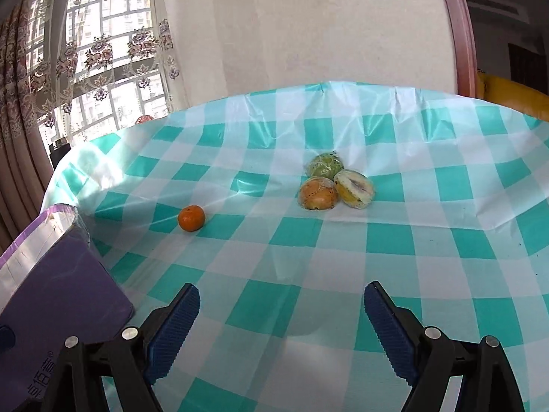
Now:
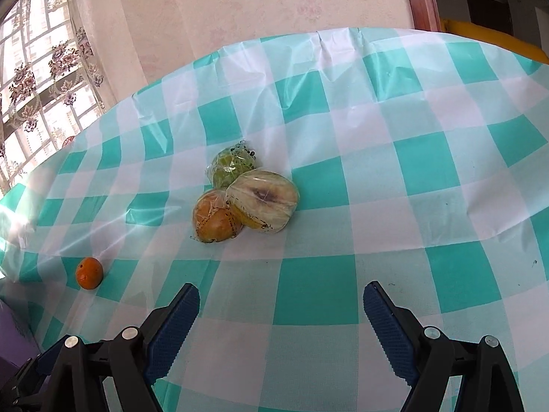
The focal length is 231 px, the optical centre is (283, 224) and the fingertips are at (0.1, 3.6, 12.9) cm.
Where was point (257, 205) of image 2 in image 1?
[354, 189]
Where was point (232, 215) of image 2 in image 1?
[334, 193]
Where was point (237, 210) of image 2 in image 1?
[342, 188]
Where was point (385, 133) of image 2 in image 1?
[430, 162]
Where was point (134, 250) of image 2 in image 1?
[238, 209]
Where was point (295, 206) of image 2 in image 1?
[373, 196]
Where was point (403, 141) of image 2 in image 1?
[440, 168]
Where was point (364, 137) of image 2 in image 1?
[416, 162]
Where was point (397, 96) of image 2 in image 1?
[439, 140]
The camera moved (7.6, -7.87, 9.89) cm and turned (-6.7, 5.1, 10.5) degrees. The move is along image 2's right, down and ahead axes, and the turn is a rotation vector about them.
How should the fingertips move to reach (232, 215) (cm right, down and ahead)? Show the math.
Match in image 1: (334, 193)
Lens distortion: small
Corrected for the turn = (334, 193) rotated by (6.7, -5.1, -10.5) degrees = (305, 159)
Shift in x = 305 − 232 = 73 px
Pixels from centre = 305 − 283 = 22 px
Depth = (focal length × move right − pixels from centre × move ahead) ÷ shift = (231 × 7.6 − 22 × 9.89) ÷ 73 = (1755.6 − 217.58) ÷ 73 = 1538.02 ÷ 73 = 21.1 cm
Right of the camera = (x − centre x) × depth ÷ focal length = (232 − 283) × 21.1 ÷ 231 = -4.7 cm
Down from the camera = (y − centre y) × depth ÷ focal length = (215 − 224) × 21.1 ÷ 231 = -0.8 cm
From the fingertips = (right, down, depth) − fingertips = (-4.7, -0.8, 21.1) − (0.1, 3.6, 12.9) = (-4.8, -4.4, 8.2) cm
Between the fingers? no
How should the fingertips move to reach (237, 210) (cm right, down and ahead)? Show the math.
Match in image 1: (342, 188)
Lens distortion: small
Corrected for the turn = (342, 188) rotated by (6.7, -5.1, -10.5) degrees = (312, 152)
Shift in x = 312 − 237 = 75 px
Pixels from centre = 312 − 283 = 29 px
Depth = (focal length × move right − pixels from centre × move ahead) ÷ shift = (231 × 7.6 − 29 × 9.89) ÷ 75 = (1755.6 − 286.81) ÷ 75 = 1468.79 ÷ 75 = 19.6 cm
Right of the camera = (x − centre x) × depth ÷ focal length = (237 − 283) × 19.6 ÷ 231 = -3.9 cm
Down from the camera = (y − centre y) × depth ÷ focal length = (210 − 224) × 19.6 ÷ 231 = -1.2 cm
From the fingertips = (right, down, depth) − fingertips = (-3.9, -1.2, 19.6) − (0.1, 3.6, 12.9) = (-4.0, -4.8, 6.7) cm
Between the fingers? no
